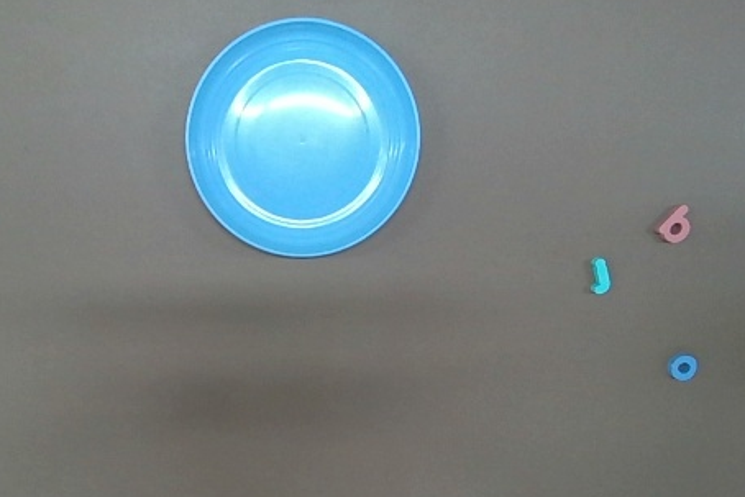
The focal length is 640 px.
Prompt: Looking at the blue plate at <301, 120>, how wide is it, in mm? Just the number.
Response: 198

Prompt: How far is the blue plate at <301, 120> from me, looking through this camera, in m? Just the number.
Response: 0.551

